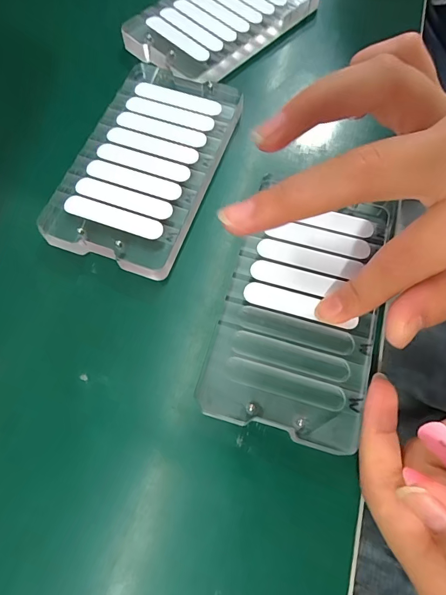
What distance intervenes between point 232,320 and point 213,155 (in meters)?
0.09

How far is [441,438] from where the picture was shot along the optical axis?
0.14 m

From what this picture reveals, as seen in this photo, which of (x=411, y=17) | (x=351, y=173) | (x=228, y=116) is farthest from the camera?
(x=411, y=17)

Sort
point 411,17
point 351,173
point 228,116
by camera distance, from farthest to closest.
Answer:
1. point 411,17
2. point 228,116
3. point 351,173

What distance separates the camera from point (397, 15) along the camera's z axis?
0.29m

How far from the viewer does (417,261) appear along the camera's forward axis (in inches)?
5.38

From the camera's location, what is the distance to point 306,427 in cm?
15.3

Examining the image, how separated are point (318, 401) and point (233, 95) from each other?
0.584ft

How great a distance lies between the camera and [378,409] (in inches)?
6.00

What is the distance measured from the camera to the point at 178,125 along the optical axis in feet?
0.69

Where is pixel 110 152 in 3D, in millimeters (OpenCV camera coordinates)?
(-60, -77, 204)

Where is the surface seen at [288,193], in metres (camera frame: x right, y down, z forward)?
(0.022, -0.035, 0.127)

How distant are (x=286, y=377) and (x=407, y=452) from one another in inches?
2.14

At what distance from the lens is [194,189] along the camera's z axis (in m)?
0.20

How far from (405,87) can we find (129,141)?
13.8 centimetres

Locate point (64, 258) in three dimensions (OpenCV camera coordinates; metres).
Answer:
(-0.080, -0.019, 0.192)

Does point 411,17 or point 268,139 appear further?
point 411,17

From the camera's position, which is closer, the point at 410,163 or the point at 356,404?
the point at 410,163

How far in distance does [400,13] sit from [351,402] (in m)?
0.31

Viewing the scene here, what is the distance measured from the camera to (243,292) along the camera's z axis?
0.17 m

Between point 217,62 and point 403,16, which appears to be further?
point 403,16

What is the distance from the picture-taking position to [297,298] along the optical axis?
17.4 centimetres

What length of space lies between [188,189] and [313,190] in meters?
0.09
